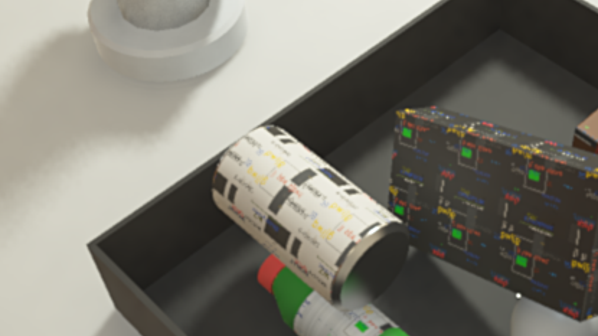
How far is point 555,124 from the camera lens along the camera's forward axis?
74.4 cm

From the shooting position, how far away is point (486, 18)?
795 millimetres

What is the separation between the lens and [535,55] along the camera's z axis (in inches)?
31.33

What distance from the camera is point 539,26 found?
2.552ft

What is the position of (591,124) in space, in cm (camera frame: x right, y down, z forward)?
(19.8, -3.0, 64.4)

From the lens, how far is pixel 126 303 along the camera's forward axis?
0.633 metres

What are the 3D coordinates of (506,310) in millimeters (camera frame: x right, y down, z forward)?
(140, 96, 640)

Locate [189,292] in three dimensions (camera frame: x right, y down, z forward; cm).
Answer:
(-7.6, 8.6, 67.5)

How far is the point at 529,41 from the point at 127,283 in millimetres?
399

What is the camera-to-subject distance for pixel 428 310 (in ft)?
2.118

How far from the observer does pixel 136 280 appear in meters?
0.668

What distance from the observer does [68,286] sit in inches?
27.25

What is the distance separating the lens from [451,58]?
2.600 ft
